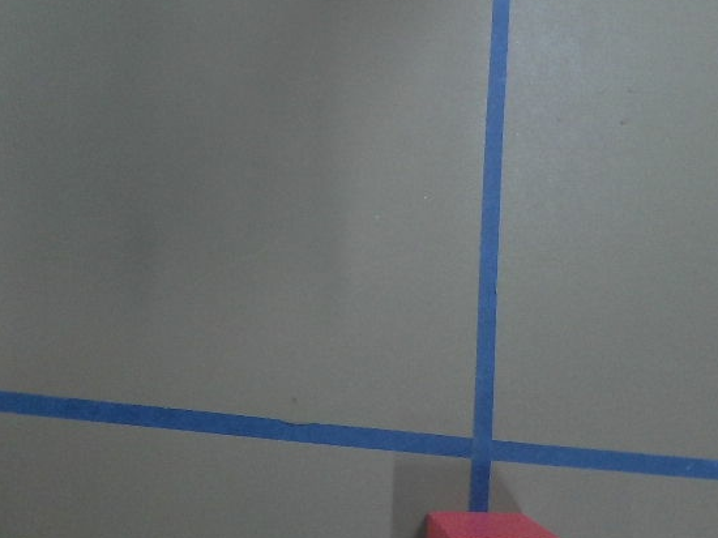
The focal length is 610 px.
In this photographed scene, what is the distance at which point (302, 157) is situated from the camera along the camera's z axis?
329 mm

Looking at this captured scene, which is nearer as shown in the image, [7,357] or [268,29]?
[7,357]

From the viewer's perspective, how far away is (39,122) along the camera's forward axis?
0.326 m

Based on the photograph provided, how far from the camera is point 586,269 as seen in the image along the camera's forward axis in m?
0.326

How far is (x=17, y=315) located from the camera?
1.020 ft

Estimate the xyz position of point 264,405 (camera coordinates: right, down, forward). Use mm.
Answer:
(-48, 69, 309)

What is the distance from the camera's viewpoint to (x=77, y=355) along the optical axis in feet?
1.014

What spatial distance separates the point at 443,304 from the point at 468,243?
3.6 cm

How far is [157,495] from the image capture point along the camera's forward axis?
300 mm

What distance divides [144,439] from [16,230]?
0.417 feet

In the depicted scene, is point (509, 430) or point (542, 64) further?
point (542, 64)

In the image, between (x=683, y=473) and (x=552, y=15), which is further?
(x=552, y=15)

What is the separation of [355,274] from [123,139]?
0.475 ft

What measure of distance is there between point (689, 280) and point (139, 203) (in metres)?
0.300

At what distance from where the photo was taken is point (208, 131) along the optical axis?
329mm

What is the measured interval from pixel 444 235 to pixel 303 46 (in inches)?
5.25

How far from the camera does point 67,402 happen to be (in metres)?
0.305

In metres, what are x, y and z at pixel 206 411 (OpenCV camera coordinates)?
(-0.076, 0.072, 0.307)

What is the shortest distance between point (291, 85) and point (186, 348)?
0.153 m

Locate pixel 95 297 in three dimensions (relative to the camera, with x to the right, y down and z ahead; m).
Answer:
(-0.135, 0.014, 0.314)

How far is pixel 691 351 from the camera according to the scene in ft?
1.056
